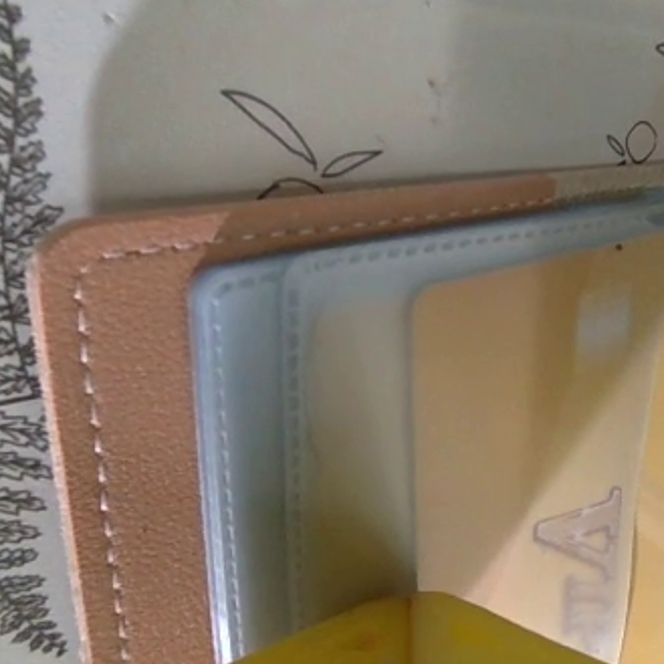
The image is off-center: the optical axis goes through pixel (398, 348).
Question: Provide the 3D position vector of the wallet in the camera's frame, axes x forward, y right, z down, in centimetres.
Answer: (7.6, -1.5, 0.1)

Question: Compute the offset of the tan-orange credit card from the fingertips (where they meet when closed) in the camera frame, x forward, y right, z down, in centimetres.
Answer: (1.0, 2.1, -3.1)

